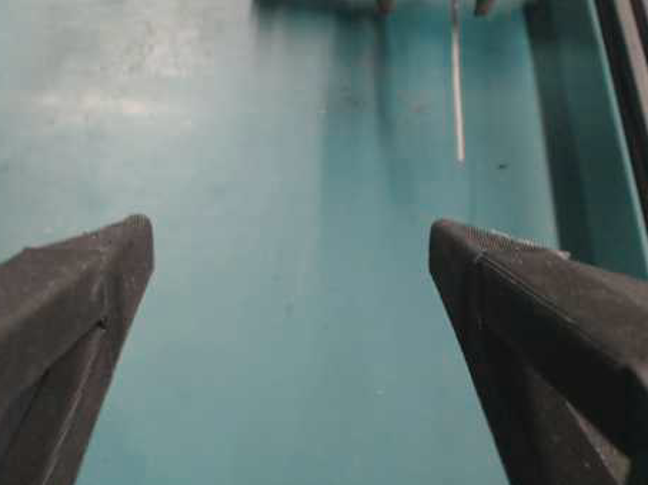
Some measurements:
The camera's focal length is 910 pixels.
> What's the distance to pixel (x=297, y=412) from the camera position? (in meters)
Maybe 0.304 m.
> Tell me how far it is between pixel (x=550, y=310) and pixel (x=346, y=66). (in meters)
It's about 0.315 m.
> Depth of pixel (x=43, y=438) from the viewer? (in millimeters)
About 127 mm.
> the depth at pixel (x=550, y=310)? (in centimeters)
I'd estimate 11.5 cm.
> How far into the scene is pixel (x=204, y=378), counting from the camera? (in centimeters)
Pixel (x=204, y=378) sits about 30.9 cm away.
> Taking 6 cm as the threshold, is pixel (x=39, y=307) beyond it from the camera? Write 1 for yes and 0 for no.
1
